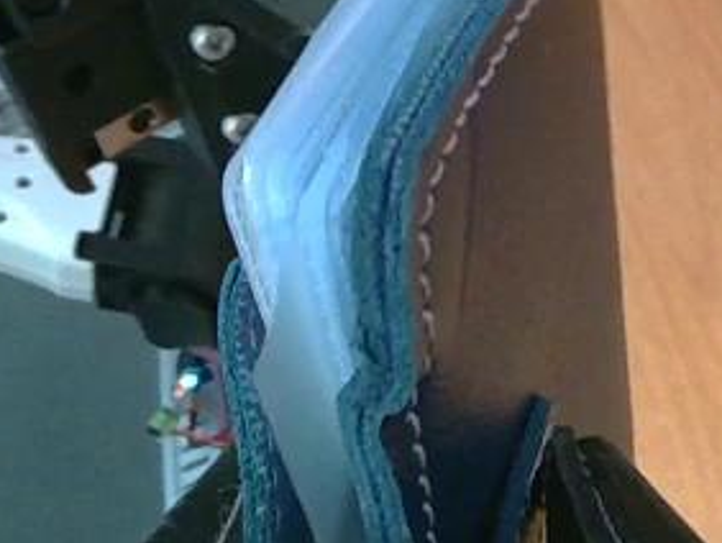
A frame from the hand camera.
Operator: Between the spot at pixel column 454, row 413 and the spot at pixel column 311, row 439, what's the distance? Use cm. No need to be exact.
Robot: 1 cm
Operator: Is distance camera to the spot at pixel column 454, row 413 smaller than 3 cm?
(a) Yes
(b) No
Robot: b
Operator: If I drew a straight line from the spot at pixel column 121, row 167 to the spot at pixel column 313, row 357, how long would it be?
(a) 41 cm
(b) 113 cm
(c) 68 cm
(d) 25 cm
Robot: a
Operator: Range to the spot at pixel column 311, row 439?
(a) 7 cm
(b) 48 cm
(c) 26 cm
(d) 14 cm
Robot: a
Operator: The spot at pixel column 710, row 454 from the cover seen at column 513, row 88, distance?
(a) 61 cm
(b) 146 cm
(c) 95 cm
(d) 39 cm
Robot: d
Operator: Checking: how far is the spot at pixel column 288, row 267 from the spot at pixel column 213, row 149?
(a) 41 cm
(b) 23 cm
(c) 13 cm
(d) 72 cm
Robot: c
